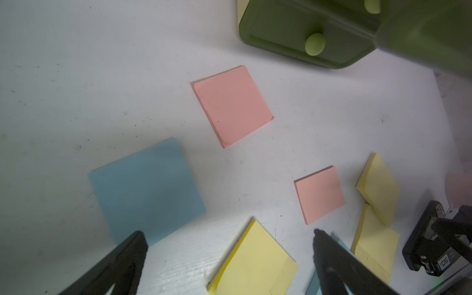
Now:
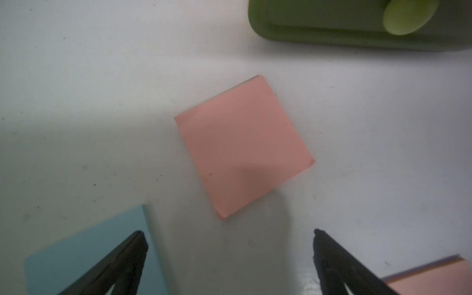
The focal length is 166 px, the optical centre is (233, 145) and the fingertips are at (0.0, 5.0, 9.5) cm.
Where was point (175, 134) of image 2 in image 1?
[192, 94]
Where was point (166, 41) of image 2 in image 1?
[179, 30]
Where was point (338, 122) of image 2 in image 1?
[284, 98]
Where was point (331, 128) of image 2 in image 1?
[281, 101]
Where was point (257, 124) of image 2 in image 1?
[243, 94]
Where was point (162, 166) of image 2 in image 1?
[185, 115]
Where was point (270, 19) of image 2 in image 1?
[251, 32]
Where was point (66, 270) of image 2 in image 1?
[123, 181]
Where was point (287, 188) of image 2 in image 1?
[259, 132]
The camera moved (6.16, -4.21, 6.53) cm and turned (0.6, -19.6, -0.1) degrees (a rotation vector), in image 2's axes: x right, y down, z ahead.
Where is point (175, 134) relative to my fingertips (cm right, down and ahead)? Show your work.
In image 1: (192, 94)
Lens distortion: small
With the camera's turn undone = (192, 94) rotated by (-0.6, 19.6, 0.1) degrees = (250, 97)
Shift in x = 250 − 175 = 75 px
Pixels from centre = 250 − 233 = 17 px
Depth = (focal length × move right − pixels from centre × move ahead) ÷ shift = (166 × 6.16 − 17 × 6.53) ÷ 75 = (1022.56 − 111.01) ÷ 75 = 911.55 ÷ 75 = 12.2 cm
Right of the camera = (x − centre x) × depth ÷ focal length = (175 − 233) × 12.2 ÷ 166 = -4.3 cm
Down from the camera = (y − centre y) × depth ÷ focal length = (134 − 145) × 12.2 ÷ 166 = -0.8 cm
From the fingertips = (right, down, depth) − fingertips = (-4.3, -0.8, 12.2) − (0.0, 5.0, 9.5) = (-4.3, -5.8, 2.7) cm
Between the fingers? no
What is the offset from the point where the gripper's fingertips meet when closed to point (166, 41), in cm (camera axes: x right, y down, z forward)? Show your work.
In image 1: (179, 30)
Lens distortion: small
With the camera's turn undone = (179, 30) rotated by (-0.6, 19.6, 0.1) degrees = (238, 38)
Shift in x = 238 − 166 = 72 px
Pixels from centre = 238 − 233 = 5 px
Depth = (focal length × move right − pixels from centre × move ahead) ÷ shift = (166 × 6.16 − 5 × 6.53) ÷ 72 = (1022.56 − 32.65) ÷ 72 = 989.91 ÷ 72 = 13.7 cm
Right of the camera ≈ -5.5 cm
Down from the camera ≈ -8.1 cm
From the fingertips = (right, down, depth) − fingertips = (-5.5, -8.1, 13.7) − (0.0, 5.0, 9.5) = (-5.5, -13.1, 4.2) cm
Between the fingers? no
